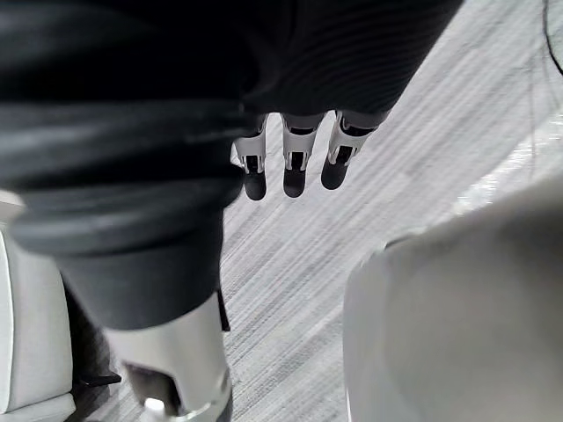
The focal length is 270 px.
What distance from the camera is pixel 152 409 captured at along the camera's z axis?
0.064m

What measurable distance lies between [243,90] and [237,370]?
749mm

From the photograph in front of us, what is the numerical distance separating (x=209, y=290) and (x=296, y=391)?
0.645 metres

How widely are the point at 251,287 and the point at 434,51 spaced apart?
0.692 meters

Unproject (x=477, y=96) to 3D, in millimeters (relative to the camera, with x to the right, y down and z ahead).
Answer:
(399, -248, 520)

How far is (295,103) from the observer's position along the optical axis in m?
0.077

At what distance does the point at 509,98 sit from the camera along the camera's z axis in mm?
493

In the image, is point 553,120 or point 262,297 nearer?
point 553,120

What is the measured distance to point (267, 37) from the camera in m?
0.052

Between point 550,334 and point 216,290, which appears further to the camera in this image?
point 550,334

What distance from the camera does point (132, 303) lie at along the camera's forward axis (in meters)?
0.052

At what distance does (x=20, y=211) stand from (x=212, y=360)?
0.050 metres

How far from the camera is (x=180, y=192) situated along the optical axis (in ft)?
0.166

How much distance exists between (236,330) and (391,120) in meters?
0.635

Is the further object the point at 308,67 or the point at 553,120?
the point at 553,120

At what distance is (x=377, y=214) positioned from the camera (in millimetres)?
573

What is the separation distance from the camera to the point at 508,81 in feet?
1.633

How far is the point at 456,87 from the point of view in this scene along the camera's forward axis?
1.774 ft

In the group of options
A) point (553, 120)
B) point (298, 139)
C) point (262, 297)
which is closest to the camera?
point (298, 139)

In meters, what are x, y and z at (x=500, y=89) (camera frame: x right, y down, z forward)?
(0.433, -0.254, 0.502)

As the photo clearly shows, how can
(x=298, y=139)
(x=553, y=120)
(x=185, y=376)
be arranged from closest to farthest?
(x=185, y=376)
(x=298, y=139)
(x=553, y=120)

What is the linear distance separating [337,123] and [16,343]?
1056 mm

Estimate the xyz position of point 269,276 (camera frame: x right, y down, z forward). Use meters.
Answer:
(-0.011, 0.140, 0.682)
